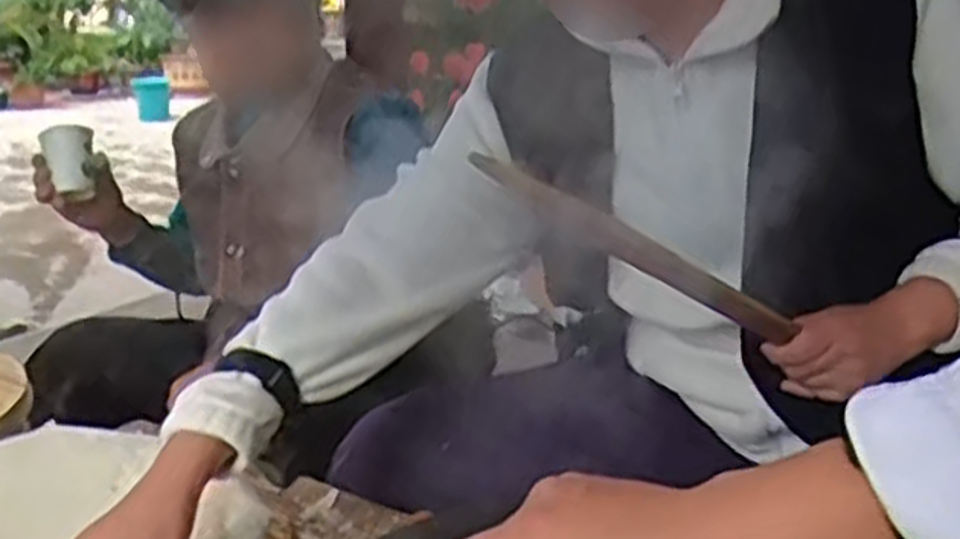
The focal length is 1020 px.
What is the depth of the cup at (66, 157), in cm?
126.7
